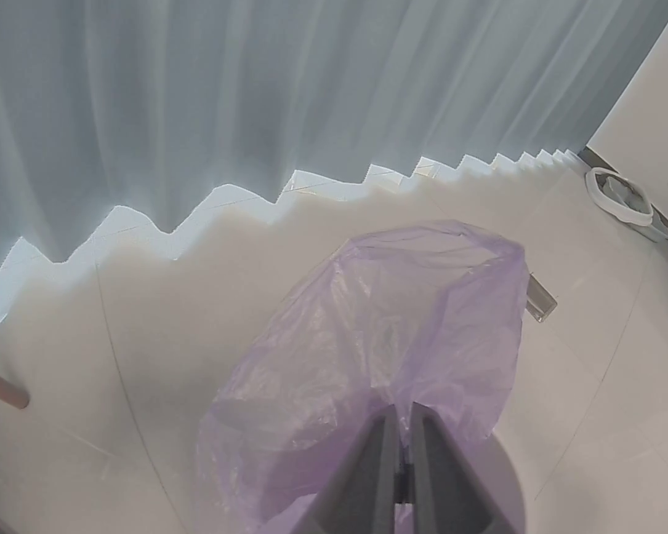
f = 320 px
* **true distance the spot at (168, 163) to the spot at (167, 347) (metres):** 0.28
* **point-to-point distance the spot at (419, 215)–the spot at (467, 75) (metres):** 0.39
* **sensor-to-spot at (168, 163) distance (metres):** 0.46
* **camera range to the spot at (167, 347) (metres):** 0.48
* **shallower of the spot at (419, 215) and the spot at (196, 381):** spot at (196, 381)
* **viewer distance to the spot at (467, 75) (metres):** 0.68
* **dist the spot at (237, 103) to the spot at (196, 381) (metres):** 0.46
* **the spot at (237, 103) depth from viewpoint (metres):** 0.53
